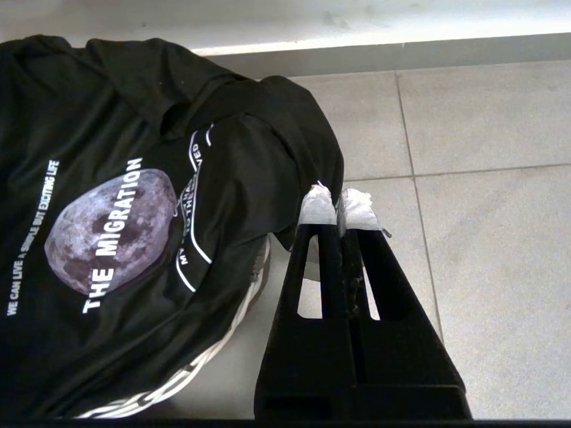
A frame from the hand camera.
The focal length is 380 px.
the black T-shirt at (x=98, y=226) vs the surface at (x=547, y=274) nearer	the black T-shirt at (x=98, y=226)
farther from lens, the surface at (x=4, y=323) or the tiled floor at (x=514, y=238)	the tiled floor at (x=514, y=238)
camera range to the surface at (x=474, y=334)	59 centimeters
